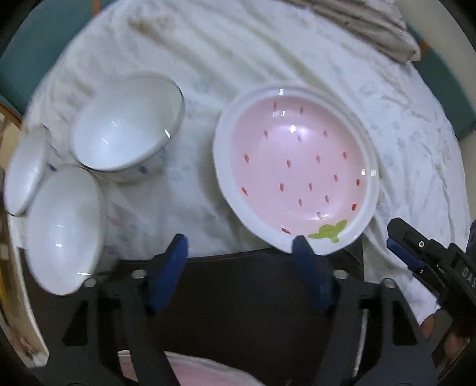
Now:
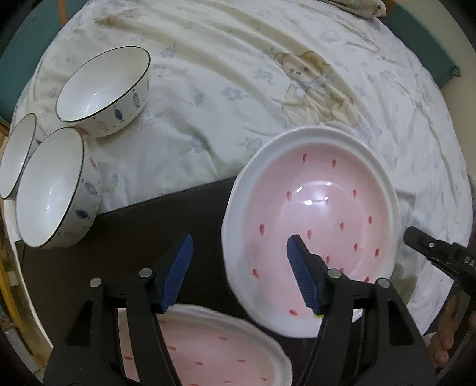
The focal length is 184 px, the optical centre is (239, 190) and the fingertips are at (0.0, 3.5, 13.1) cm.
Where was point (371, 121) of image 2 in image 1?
[393, 196]
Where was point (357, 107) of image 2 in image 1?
[383, 183]
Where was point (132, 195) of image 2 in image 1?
[151, 251]
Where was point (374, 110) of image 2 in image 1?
[397, 182]
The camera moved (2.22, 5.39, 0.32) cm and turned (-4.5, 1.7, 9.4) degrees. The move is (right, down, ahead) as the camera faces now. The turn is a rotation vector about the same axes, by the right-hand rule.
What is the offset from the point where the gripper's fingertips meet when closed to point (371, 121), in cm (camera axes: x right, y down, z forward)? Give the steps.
Same point in image 1: (393, 196)
Lens distortion: too large to triangulate
Estimated depth ≈ 18.9 cm
Right of the camera ≈ 18.1 cm
Down from the camera ≈ -9.5 cm
From the fingertips = (right, down, depth) - fingertips = (18.1, -9.5, 18.9) - (0.0, 3.5, 13.1) = (18.1, -13.0, 5.8) cm
Between the fingers? no
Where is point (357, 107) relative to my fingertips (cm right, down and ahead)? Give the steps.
Same point in image 1: (383, 183)
Lens distortion: too large to triangulate
Estimated depth ≈ 18.6 cm
Right of the camera ≈ 15.5 cm
Down from the camera ≈ -10.9 cm
From the fingertips = (right, down, depth) - fingertips = (15.5, -10.9, 18.6) - (0.0, 3.5, 13.1) = (15.5, -14.4, 5.5) cm
Between the fingers? no
